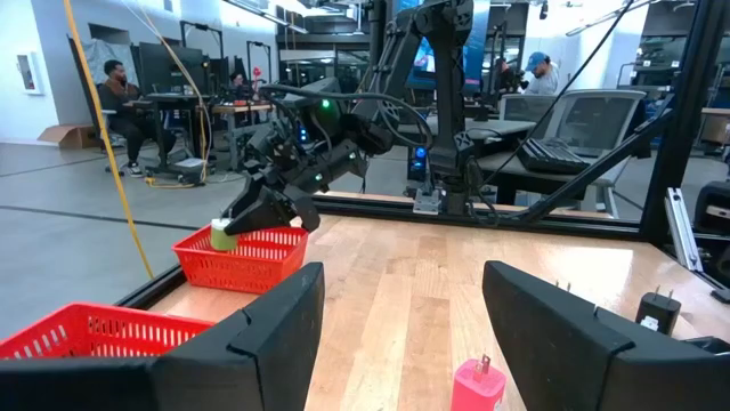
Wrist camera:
[request] Along the viewing direction, how far away is the table near column 376, row 274?
1) 0.9 m
2) 1.5 m
3) 0.5 m
4) 2.4 m
[reply] 3
[request] depth check: pixel column 211, row 339 beyond pixel column 180, row 203?
1) No
2) Yes
[reply] 1
[request] Distance from the table near column 376, row 274 to pixel column 46, row 177?
1) 7.4 m
2) 10.6 m
3) 5.2 m
[reply] 3
[request] Given pixel column 25, row 78 and pixel column 689, row 248, return the one closer to the camera.
1) pixel column 689, row 248
2) pixel column 25, row 78
[reply] 1
[request] Could you tell me how far apart pixel column 645, row 71 and pixel column 136, row 267 really are?
1) 9.6 m
2) 5.3 m
[reply] 2
[request] How much greater is the camera distance to pixel column 46, row 177 than to pixel column 136, row 267?
1) 0.5 m
2) 1.9 m
3) 1.0 m
4) 3.6 m
[reply] 2
[request] Give me the range from the camera to pixel column 645, row 71.
1) 8.1 m
2) 4.1 m
[reply] 2
[request] Based on this photo, what's the distance between pixel column 180, row 203 and pixel column 689, row 248?
1) 3.7 m
2) 1.7 m
[reply] 1
